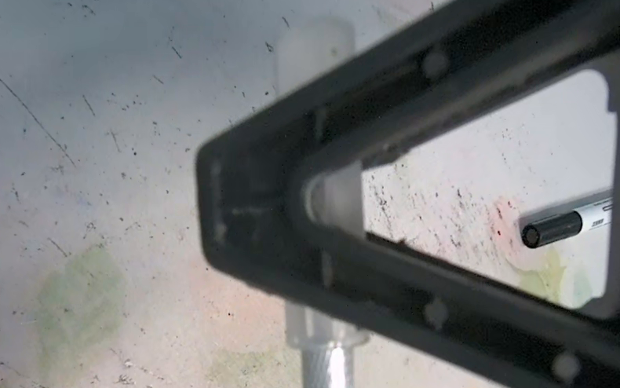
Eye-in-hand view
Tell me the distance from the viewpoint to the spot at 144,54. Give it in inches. I'd estimate 9.0in.
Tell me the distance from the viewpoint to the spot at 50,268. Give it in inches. I'd estimate 7.5in.
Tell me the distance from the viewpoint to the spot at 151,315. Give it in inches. I'd estimate 7.8in.
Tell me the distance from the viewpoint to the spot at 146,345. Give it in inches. I'd estimate 7.7in.
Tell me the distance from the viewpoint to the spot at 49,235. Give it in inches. I'd estimate 7.6in.
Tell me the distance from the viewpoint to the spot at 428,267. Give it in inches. I'd estimate 2.5in.
